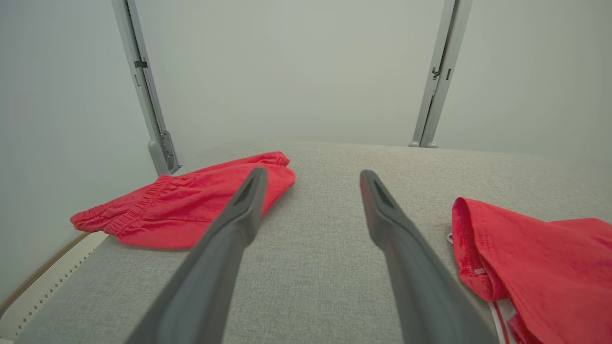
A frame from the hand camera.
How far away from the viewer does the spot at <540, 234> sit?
23 cm
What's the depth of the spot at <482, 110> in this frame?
79 cm
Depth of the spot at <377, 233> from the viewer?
8 cm
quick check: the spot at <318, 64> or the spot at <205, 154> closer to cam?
the spot at <205, 154>
